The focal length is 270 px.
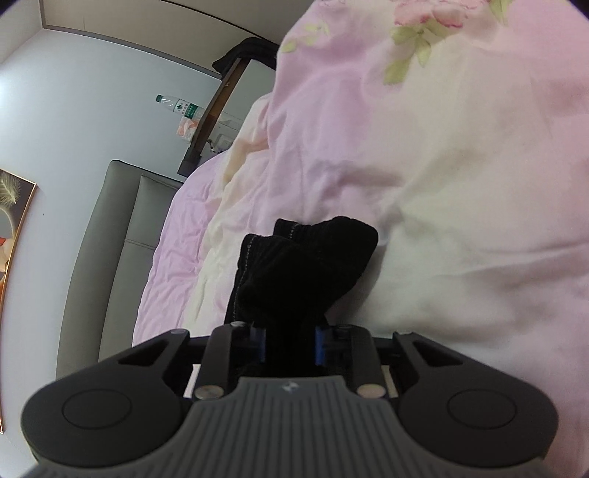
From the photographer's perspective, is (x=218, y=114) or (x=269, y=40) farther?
(x=269, y=40)

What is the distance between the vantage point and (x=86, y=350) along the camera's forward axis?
0.884m

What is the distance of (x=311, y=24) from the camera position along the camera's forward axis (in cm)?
20.1

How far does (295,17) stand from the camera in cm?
97.7

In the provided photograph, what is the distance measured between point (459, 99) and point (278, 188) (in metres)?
0.176

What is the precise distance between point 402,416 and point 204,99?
1.756m

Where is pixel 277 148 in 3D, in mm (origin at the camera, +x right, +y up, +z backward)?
(-15, 101, -268)

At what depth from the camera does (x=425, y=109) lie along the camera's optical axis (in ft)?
0.420

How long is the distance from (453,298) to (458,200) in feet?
0.136

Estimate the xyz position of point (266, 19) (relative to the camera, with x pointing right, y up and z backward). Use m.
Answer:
(-0.127, 1.135, -1.017)

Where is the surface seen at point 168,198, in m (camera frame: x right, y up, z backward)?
(-0.525, 0.209, -1.074)

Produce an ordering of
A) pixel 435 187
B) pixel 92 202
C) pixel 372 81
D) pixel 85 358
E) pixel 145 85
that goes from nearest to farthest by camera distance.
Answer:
pixel 435 187
pixel 372 81
pixel 85 358
pixel 92 202
pixel 145 85

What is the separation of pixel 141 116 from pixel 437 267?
5.333 feet

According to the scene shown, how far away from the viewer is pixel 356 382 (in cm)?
6.1

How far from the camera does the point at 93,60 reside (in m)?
1.118

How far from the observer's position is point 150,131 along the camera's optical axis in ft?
4.115

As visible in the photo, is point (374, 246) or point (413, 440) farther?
point (374, 246)

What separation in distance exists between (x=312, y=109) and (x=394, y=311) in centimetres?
18.3

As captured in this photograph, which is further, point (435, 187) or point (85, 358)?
point (85, 358)

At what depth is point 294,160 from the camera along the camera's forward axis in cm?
23.3

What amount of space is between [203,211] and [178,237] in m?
0.116

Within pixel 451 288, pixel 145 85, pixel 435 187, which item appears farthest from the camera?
pixel 145 85

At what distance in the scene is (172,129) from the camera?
1.311 metres
